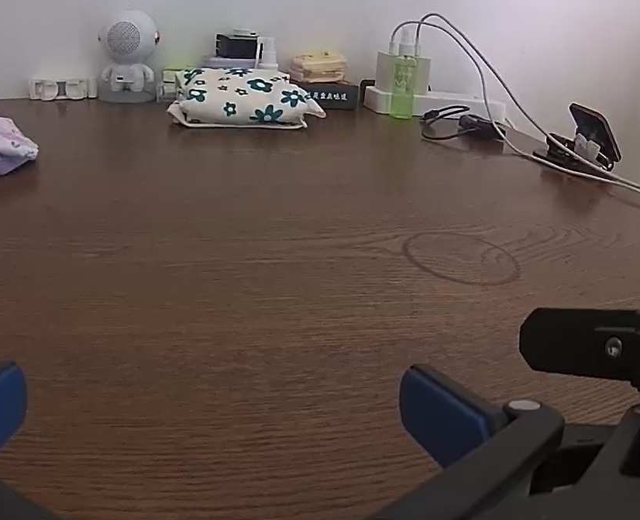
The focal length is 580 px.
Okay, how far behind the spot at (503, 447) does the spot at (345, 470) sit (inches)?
The spot at (345, 470) is more remote from the camera than the spot at (503, 447) by 3.9 inches.
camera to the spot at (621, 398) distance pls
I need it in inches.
The range from the camera to the spot at (621, 398) is 9.1 inches.
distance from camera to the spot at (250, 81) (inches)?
The depth of the spot at (250, 81) is 25.5 inches.
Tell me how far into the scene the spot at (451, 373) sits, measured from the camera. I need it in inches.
Measured from the camera, the spot at (451, 373) is 9.5 inches away.
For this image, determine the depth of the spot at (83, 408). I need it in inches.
From the lens, the spot at (83, 408) is about 7.6 inches away.
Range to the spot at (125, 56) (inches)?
The spot at (125, 56) sits 28.5 inches from the camera.
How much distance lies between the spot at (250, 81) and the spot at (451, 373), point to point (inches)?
The spot at (451, 373) lies at a distance from the spot at (250, 81) of about 19.6 inches.
